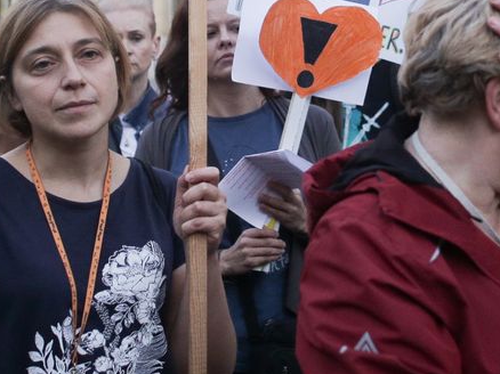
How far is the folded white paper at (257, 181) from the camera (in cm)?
364.5
